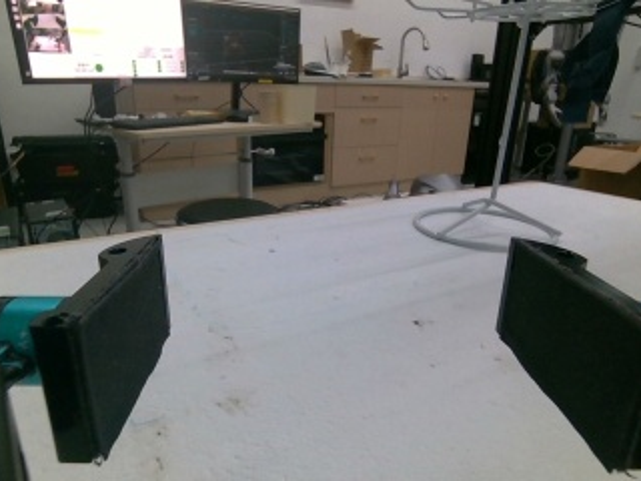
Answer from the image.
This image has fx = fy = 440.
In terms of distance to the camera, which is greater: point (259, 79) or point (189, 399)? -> point (259, 79)
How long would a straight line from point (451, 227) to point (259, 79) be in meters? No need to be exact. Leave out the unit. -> 1.5
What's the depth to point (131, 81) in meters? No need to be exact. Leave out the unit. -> 1.5
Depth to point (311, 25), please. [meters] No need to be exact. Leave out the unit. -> 2.6
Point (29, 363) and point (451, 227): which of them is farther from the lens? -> point (451, 227)
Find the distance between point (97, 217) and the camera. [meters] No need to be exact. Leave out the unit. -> 2.2
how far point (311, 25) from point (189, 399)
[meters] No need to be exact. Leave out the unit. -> 2.8
